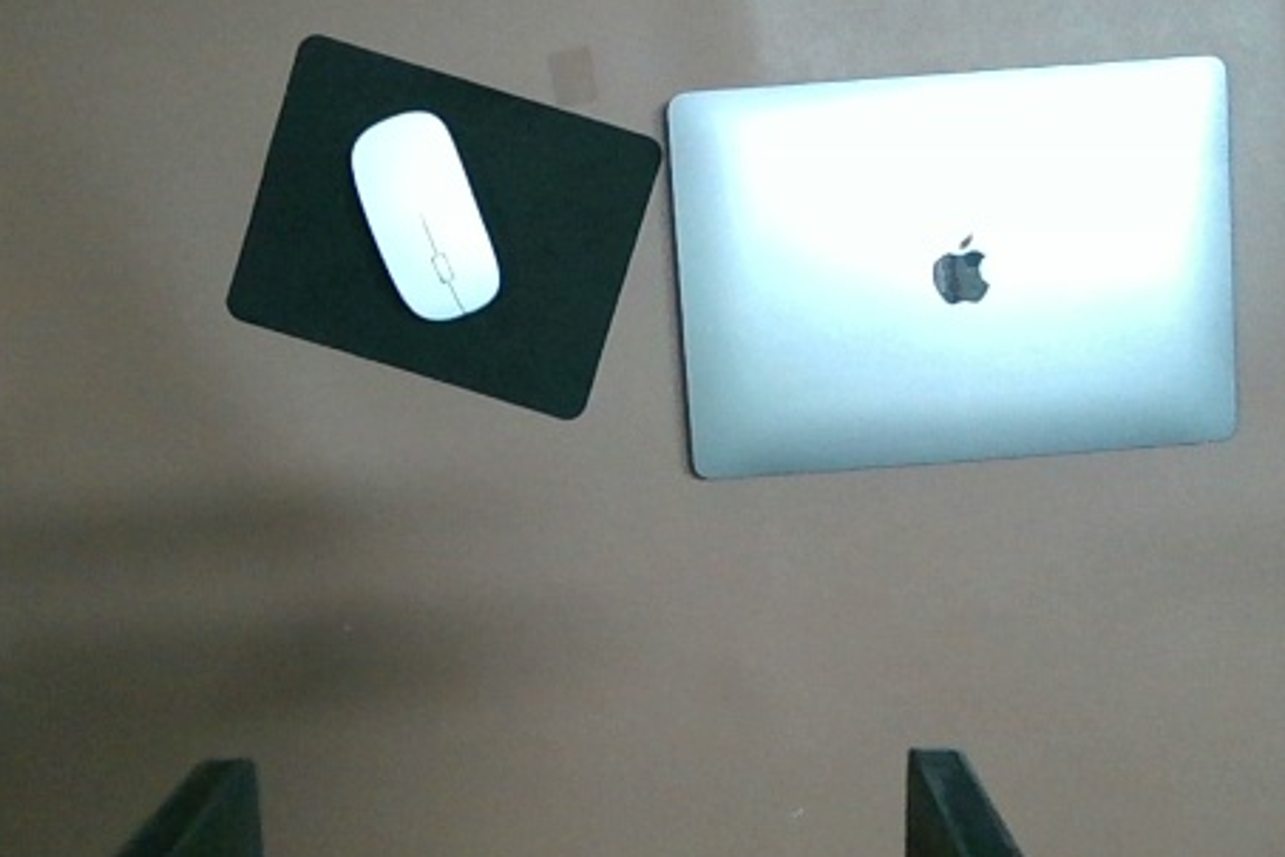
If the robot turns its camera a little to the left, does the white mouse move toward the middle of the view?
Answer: Yes.
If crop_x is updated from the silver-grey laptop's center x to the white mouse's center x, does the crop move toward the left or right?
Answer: Left.
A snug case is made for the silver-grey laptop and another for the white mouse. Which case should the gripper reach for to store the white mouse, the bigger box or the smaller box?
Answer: The smaller box.
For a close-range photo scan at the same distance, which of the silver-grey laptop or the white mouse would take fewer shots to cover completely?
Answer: The white mouse.
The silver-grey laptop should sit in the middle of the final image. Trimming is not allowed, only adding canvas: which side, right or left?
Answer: Right.
